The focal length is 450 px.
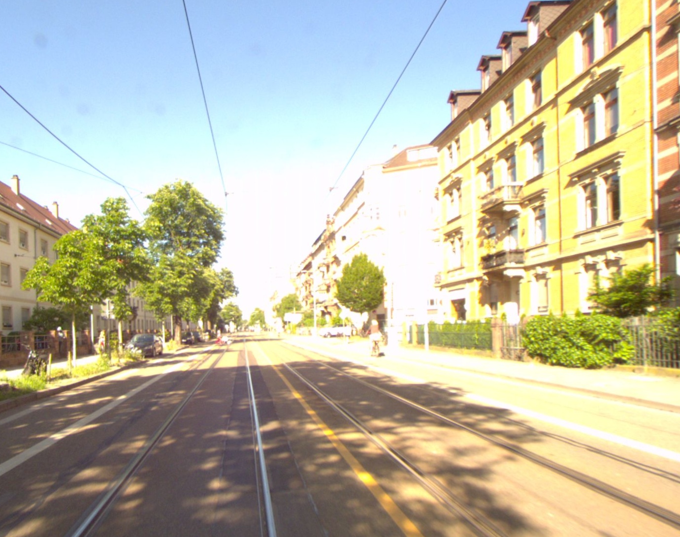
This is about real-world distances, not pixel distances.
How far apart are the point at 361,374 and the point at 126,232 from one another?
45.3 ft

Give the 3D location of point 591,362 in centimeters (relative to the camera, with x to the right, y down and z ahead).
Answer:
(659, 271, 1408)

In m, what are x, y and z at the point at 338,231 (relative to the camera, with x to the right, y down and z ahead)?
(-1.15, -5.61, 75.43)

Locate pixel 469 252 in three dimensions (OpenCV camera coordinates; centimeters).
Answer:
(828, -81, 3417)

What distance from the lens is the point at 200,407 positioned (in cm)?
880

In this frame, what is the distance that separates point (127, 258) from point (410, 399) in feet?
52.5

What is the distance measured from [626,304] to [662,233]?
5457mm

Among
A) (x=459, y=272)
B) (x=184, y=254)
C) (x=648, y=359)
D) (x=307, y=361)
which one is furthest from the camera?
(x=184, y=254)

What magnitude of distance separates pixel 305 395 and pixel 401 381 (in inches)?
141

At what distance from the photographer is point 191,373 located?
51.5 feet

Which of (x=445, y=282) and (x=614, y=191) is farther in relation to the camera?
(x=445, y=282)

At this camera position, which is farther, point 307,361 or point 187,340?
point 187,340

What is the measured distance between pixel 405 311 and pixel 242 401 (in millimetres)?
47062

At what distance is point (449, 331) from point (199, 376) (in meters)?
13.5

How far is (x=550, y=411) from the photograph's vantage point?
28.9 ft

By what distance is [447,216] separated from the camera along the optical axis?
37.6 m

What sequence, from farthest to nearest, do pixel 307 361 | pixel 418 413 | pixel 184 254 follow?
pixel 184 254 → pixel 307 361 → pixel 418 413

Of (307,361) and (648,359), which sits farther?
(307,361)

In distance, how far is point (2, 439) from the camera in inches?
240

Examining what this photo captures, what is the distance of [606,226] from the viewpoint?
22.8 m

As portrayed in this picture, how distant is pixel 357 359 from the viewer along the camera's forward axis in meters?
20.6

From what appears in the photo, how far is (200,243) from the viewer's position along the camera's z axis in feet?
143

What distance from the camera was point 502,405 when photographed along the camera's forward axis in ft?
30.6
